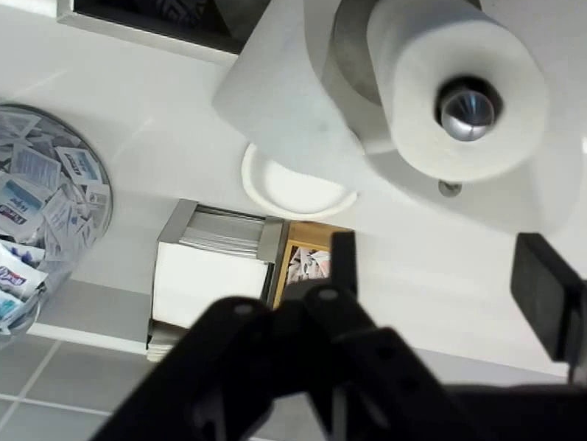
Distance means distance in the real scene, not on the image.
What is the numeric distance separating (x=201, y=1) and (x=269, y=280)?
39.0cm

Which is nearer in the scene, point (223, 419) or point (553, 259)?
point (223, 419)

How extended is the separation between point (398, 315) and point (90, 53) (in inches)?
21.02

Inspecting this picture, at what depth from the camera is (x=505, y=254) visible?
2.405 feet

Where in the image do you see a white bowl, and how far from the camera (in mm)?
(295, 186), 665 mm

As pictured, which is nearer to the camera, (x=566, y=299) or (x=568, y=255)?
(x=566, y=299)

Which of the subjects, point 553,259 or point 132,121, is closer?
point 553,259

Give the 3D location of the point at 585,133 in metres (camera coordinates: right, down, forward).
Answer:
(0.364, -0.108, 0.644)

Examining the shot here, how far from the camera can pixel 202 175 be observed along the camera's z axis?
0.70 m

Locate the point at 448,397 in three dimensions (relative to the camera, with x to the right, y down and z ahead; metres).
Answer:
(0.024, 0.028, 0.083)

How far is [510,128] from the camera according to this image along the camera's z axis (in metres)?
0.34

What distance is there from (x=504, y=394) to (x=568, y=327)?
1.74 inches

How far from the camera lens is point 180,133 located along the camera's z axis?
2.228ft

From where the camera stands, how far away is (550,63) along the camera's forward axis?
60.8 centimetres

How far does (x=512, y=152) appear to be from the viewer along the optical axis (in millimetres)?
344

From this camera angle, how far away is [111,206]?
28.46 inches

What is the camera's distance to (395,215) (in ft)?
2.34

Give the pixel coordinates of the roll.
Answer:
[510, 90]

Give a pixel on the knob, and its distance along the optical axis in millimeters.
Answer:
(468, 116), 318 millimeters

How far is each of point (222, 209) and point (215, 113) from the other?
0.426 feet
